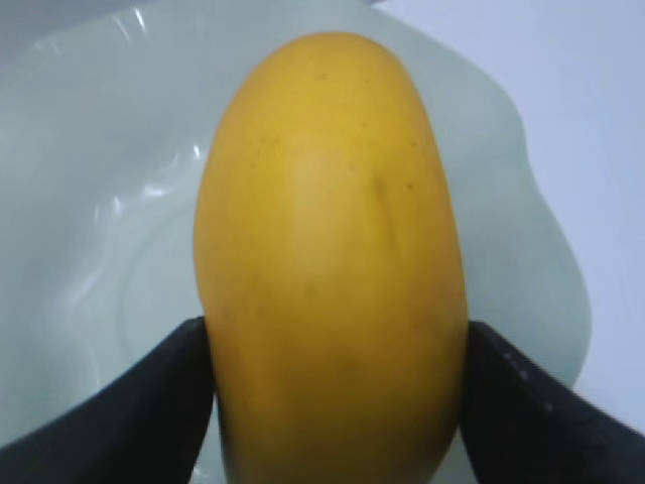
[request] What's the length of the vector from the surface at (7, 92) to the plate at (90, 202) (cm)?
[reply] Looks like 6.7 cm.
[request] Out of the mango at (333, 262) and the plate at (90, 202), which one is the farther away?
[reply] the plate
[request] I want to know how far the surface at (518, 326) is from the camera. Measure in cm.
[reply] The depth is 18.0 cm.
